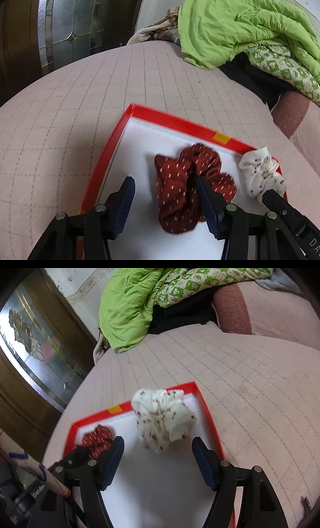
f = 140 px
Find the depth of the spot at pixel 91,109. Answer in cm. Number only. 19.5
For this image, determine the depth of the spot at pixel 71,223. Answer in cm. Number only. 5.9
If I'm looking through this camera, how far away is the red-rimmed tray located at 121,126? Answer in cm. Number only. 16.1
Can you tell how far the spot at pixel 230,117 is from the camera? Answer in cm. Number only. 27.7
